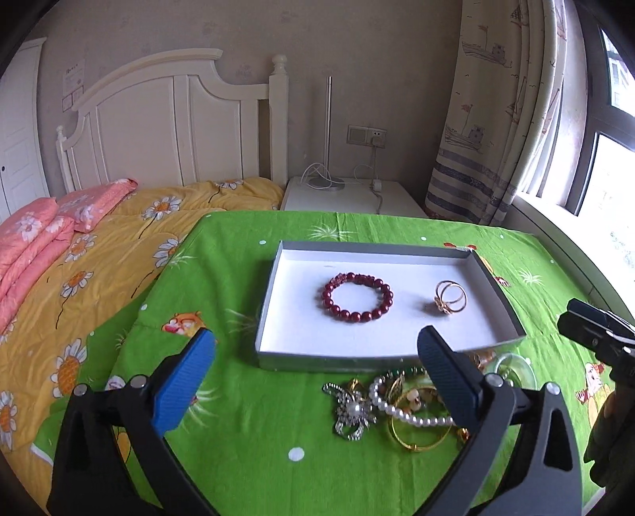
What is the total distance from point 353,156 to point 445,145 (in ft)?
1.367

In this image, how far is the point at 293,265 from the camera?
324 mm

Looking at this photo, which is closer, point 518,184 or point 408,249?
point 408,249

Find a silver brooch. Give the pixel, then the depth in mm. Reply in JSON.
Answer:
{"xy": [353, 409], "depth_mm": 170}

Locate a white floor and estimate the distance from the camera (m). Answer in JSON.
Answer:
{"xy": [277, 301], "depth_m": 0.272}

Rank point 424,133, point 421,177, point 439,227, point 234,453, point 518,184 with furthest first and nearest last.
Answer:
1. point 421,177
2. point 424,133
3. point 518,184
4. point 439,227
5. point 234,453

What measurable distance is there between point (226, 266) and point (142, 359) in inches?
6.63

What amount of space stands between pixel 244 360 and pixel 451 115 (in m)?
0.969

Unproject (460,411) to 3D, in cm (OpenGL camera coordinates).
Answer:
(5.0, -5.2, -6.2)

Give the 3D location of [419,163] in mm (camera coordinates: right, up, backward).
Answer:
(489, 465, -1027)

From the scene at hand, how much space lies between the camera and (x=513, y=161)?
48.2 centimetres

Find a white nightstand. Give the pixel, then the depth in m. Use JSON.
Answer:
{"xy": [349, 195], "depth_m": 0.906}

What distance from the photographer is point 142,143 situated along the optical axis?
0.879 metres

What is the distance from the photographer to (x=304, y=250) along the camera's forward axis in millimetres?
327

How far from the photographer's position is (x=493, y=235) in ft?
1.396

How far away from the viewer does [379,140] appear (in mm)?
971

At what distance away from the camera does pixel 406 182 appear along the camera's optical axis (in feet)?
3.559

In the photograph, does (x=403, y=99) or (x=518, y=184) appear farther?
(x=403, y=99)

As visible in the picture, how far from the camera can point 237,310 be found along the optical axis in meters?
0.262

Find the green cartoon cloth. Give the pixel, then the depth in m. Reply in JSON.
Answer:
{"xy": [246, 436], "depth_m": 0.155}

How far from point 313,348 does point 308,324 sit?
1.15 inches

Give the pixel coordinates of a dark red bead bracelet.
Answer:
[357,297]

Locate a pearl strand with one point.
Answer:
(408,413)
